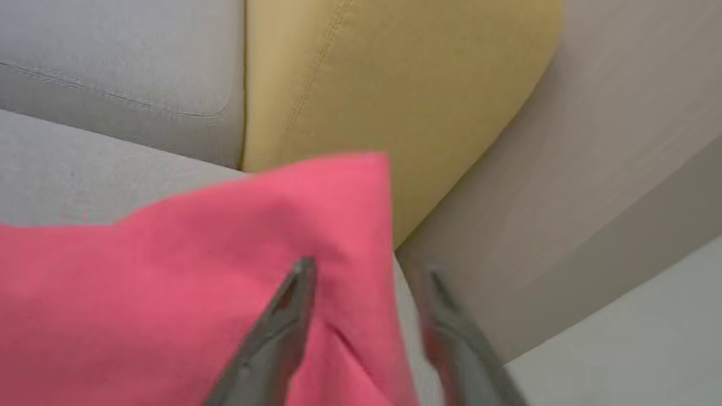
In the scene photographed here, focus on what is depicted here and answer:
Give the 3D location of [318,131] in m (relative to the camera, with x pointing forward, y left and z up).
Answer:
(0.441, 0.052, 0.086)

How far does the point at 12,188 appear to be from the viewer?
22.6 centimetres

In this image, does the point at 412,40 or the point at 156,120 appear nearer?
the point at 412,40

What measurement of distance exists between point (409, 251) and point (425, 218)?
0.07 meters

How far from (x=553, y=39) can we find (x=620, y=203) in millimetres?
205

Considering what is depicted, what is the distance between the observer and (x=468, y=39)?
39.6 cm

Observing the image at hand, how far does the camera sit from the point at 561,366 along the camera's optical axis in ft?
1.66

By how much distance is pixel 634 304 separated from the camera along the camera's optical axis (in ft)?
1.48

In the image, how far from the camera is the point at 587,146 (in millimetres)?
412

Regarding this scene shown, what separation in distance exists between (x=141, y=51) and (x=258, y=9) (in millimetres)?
275

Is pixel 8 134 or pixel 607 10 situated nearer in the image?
pixel 8 134

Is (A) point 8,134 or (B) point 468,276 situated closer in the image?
(A) point 8,134

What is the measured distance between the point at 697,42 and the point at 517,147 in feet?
0.66

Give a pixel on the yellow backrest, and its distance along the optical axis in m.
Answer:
(389,58), 0.393 m

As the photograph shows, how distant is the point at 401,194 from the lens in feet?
1.75

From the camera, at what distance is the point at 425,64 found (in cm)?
40.3

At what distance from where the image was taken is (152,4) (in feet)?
1.78

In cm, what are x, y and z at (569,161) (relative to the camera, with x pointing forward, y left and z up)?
(42.6, -24.8, 4.9)
